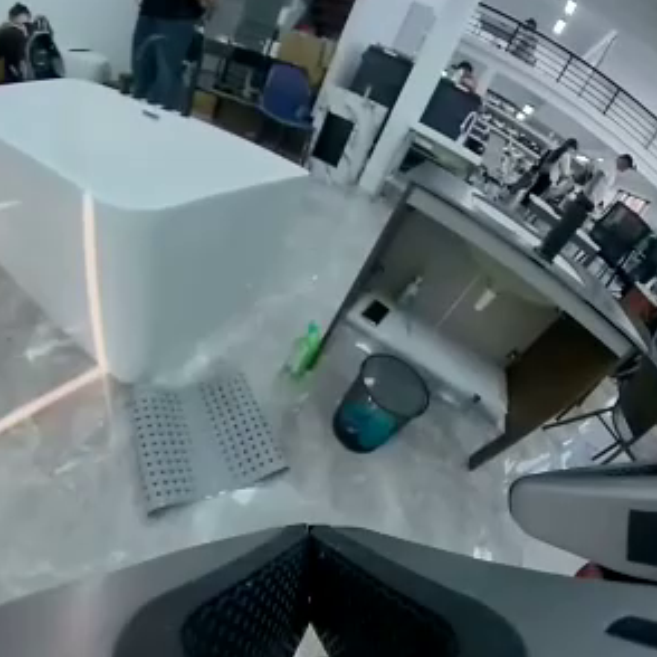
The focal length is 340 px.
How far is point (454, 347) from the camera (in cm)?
133.2
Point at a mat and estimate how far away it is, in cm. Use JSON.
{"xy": [202, 439], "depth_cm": 93.1}
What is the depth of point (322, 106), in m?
2.47
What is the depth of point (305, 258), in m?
1.77
